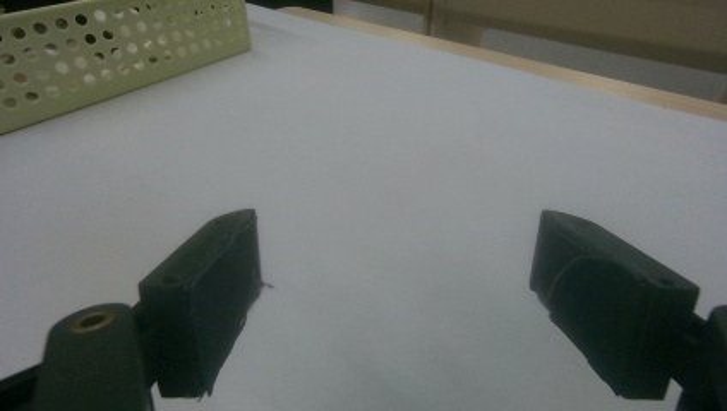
How far away from the viewer does the spot at (x=187, y=220) sit in cm?

22.6

The spot at (x=549, y=381) is how far from the camera in cm?

15.3

Say which is more distant from the camera: the spot at (x=516, y=209) or the spot at (x=558, y=19).

spot at (x=558, y=19)

Along the viewing direction, how far away is the spot at (x=431, y=223) in cm?

22.2

